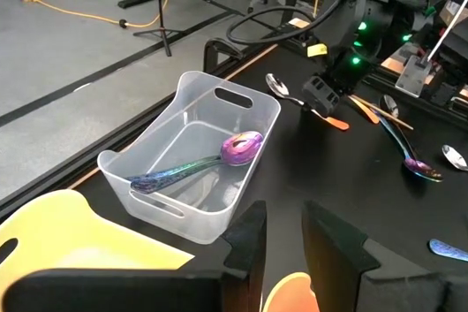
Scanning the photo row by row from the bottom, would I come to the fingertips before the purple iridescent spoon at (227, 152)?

yes

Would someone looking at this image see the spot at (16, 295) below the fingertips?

yes

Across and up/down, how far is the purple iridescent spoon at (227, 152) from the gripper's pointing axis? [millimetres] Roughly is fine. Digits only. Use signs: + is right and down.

-48, 60

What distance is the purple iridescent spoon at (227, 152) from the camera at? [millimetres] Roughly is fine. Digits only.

372

